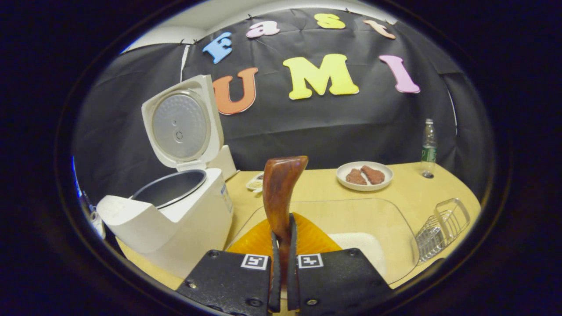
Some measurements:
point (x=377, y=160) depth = 59.1 centimeters
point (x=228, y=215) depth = 25.9 centimeters
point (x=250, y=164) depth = 74.5 centimeters
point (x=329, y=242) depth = 8.3 centimeters
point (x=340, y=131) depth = 61.7 centimeters
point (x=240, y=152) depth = 72.6 centimeters
